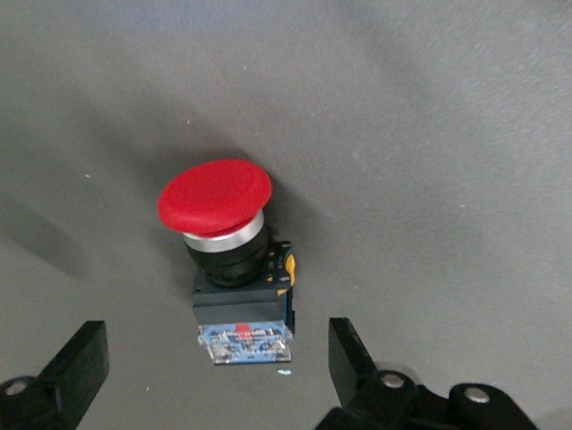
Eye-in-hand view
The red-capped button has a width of 38 mm.
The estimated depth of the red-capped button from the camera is 126 mm.
